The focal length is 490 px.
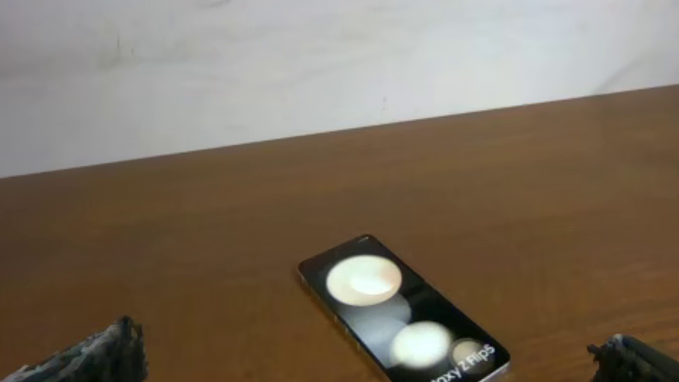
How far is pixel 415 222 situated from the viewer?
43.4cm

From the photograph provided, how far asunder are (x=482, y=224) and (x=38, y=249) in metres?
0.399

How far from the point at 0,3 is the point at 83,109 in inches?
4.91

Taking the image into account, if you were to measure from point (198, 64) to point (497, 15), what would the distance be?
357 millimetres

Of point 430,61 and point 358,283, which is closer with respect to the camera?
point 358,283

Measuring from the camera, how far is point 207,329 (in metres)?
0.352

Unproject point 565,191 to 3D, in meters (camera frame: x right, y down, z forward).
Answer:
(0.215, 0.000, 0.451)

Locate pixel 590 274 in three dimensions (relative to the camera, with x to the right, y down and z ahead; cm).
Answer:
(18.8, 6.2, 35.2)

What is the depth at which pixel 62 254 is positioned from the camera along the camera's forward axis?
45.5 cm

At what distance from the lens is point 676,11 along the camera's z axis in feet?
1.983

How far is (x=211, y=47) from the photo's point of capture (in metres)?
0.558

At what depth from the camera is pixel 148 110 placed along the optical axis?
586mm

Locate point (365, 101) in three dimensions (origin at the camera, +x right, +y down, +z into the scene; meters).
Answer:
(0.034, -0.111, 0.612)

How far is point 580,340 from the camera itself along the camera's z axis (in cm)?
30.1

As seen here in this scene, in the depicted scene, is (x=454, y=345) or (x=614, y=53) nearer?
(x=454, y=345)

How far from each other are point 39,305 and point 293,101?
0.333 meters

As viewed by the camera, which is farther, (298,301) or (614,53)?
(614,53)

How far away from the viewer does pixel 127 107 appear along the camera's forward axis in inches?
22.88

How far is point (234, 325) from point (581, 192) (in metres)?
0.331

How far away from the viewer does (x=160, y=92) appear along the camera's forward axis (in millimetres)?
576

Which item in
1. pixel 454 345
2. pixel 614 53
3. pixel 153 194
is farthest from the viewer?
pixel 614 53

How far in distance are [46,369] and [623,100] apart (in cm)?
70.5

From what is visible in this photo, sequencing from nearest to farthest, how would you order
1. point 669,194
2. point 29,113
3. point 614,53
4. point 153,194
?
point 669,194 < point 153,194 < point 29,113 < point 614,53
